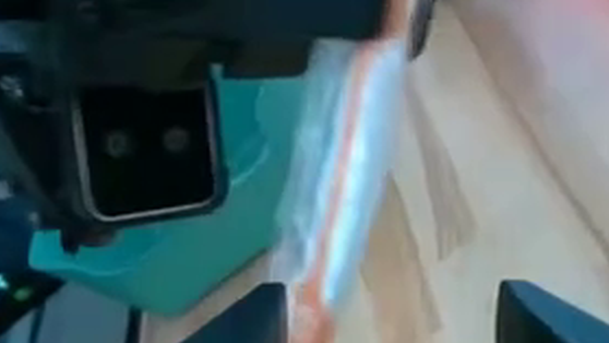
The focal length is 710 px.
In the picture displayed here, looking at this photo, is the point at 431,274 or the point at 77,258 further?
the point at 77,258

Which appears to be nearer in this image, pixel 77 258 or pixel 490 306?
pixel 490 306

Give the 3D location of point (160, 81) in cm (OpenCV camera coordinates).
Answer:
(-3.4, -2.1, 17.1)

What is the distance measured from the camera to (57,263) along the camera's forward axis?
56.3cm

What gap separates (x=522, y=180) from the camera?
434mm

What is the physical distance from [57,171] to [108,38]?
5.6cm

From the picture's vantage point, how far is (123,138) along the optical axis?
0.642 ft

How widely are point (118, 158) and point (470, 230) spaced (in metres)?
0.29

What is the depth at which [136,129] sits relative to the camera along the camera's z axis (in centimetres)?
19.7

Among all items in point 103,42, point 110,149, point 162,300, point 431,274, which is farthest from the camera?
point 162,300

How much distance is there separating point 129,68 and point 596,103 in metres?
0.34

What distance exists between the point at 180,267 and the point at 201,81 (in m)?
0.40

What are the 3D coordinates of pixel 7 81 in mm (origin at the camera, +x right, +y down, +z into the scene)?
(-74, -22, 181)

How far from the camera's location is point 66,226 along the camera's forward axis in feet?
0.66

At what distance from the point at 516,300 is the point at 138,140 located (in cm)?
12.9

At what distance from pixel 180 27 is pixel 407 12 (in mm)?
49

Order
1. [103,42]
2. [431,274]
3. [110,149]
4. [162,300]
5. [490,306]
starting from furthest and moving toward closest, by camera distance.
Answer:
[162,300] > [431,274] > [490,306] > [110,149] > [103,42]

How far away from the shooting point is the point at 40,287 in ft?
2.71

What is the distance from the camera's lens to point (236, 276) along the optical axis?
0.58 metres

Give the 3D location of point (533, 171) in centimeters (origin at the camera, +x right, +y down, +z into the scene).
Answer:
(14.1, 0.0, 43.0)

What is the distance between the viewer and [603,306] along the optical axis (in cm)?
34.5

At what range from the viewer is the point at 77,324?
268.2 centimetres

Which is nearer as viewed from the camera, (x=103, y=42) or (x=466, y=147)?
(x=103, y=42)
